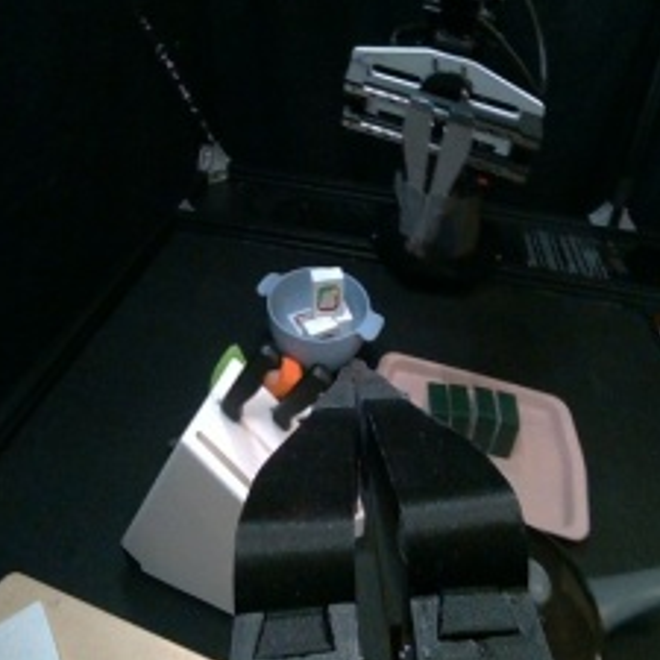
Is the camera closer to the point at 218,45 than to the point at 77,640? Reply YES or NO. NO
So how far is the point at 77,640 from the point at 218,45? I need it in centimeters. 74.0 cm
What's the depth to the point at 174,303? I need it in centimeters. 61.0 cm
